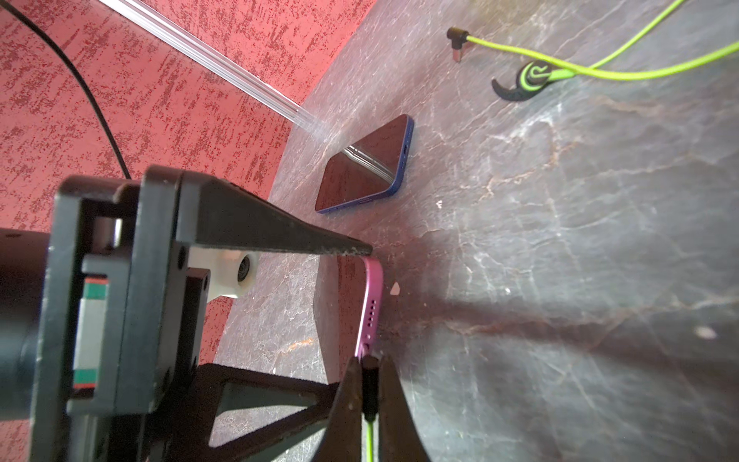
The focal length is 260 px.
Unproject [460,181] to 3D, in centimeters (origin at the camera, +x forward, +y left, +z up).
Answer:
(15.9, -5.9, 2.6)

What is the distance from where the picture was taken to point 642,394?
0.248ft

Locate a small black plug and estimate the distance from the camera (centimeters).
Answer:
(370,384), 8.6 centimeters

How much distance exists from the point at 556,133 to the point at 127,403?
0.188 meters

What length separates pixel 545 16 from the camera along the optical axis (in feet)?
0.489

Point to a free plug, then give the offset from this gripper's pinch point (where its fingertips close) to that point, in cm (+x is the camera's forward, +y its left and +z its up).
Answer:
(458, 38), offset (9.0, -6.7, 17.6)

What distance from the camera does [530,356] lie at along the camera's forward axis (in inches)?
3.95

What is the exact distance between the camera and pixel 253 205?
0.088m

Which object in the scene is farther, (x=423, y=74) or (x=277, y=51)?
(x=277, y=51)

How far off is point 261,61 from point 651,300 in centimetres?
77.8

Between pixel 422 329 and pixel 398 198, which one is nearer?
pixel 422 329

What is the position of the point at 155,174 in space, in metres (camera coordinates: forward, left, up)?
(0.074, 0.060, 0.014)

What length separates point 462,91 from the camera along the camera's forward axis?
0.187 meters

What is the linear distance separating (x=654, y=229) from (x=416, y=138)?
0.509 ft

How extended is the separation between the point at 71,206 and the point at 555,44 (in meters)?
0.210

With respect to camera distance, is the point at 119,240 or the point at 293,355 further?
the point at 293,355

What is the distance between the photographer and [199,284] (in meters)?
0.122

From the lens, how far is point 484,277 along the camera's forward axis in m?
0.126

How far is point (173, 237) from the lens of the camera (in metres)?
0.076
